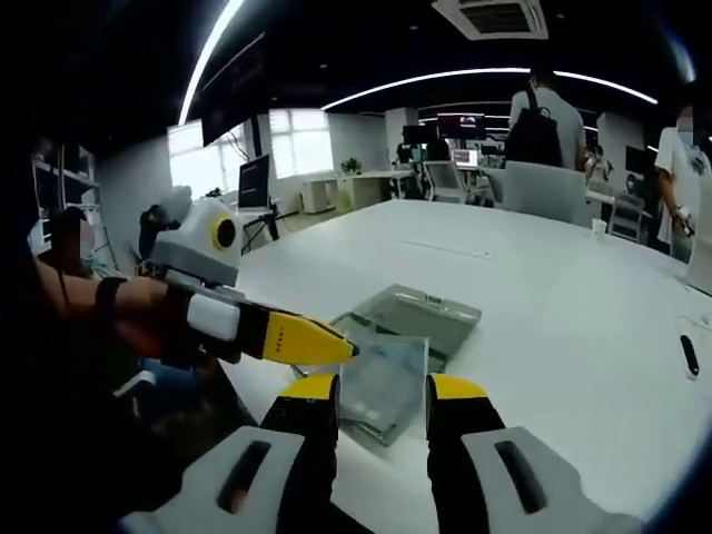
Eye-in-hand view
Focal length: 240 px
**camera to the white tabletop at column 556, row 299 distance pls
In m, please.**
0.359

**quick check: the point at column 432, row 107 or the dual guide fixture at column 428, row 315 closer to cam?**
dual guide fixture at column 428, row 315

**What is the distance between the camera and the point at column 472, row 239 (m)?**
0.674

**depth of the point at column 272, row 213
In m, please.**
0.877

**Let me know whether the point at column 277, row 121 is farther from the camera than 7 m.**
No

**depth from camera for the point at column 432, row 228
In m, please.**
0.810

